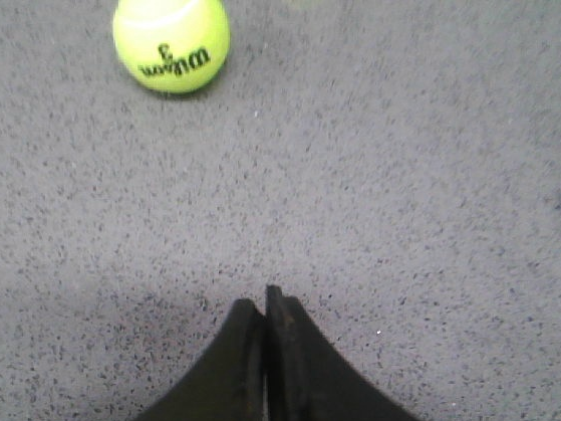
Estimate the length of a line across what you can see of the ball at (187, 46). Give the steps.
Actual size ≈ 6.5 cm
Edge pixels: (115, 46), (228, 46)
Size in pixels = 228 − 115 = 113 px
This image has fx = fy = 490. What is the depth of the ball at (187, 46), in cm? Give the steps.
Depth = focal length × actual size ÷ size in pixels = 490 × 6.5 ÷ 113 = 28.2 cm
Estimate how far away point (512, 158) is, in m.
0.330
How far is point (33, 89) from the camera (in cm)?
30.9
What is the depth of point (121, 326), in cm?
25.5
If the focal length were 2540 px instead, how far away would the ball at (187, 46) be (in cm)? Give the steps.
Depth = focal length × actual size ÷ size in pixels = 2540 × 6.5 ÷ 113 = 146.1 cm
